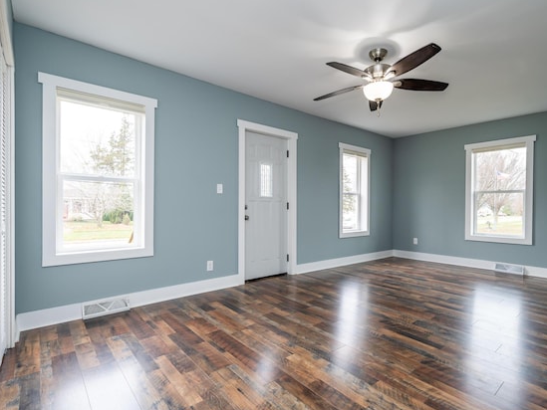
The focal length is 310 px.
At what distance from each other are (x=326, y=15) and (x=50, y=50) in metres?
2.43

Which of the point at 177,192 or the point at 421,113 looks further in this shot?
the point at 421,113

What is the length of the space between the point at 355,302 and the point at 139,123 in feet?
9.96

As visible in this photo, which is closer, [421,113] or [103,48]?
[103,48]

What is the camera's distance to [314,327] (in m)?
2.68

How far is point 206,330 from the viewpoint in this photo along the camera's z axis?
265cm

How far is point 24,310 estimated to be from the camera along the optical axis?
2.71m

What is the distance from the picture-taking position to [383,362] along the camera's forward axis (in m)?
2.07

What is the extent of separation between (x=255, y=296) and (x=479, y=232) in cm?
426

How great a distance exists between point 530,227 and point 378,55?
156 inches

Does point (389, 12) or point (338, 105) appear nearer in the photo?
point (389, 12)

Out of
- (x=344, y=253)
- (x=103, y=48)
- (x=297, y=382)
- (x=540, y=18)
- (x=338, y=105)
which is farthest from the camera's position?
(x=344, y=253)

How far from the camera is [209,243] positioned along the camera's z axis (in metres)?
3.84

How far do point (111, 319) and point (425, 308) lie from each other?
121 inches

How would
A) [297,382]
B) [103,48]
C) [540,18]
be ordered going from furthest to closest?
[103,48] > [540,18] > [297,382]

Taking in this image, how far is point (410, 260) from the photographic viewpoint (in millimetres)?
6031

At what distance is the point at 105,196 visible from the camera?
10.4ft

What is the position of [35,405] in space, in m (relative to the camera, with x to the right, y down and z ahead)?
(-1.27, 1.07, 1.72)

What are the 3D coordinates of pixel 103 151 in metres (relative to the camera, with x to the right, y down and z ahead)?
(-1.68, -0.53, 3.15)

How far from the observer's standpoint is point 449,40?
2.66 meters

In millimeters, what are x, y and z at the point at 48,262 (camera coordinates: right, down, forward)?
(-1957, 499, 2797)

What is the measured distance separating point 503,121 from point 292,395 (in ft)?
18.1

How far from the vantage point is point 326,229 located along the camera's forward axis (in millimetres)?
5221
